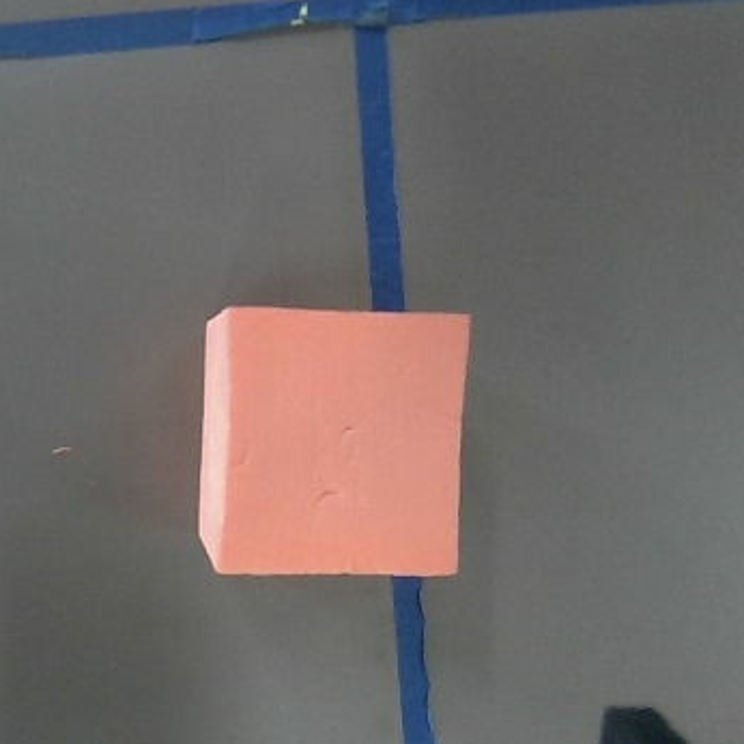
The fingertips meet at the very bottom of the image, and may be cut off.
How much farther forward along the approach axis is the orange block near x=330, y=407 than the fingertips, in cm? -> Around 8.7 cm
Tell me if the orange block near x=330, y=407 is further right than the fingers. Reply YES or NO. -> YES
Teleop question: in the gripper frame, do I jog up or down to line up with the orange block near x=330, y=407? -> Up
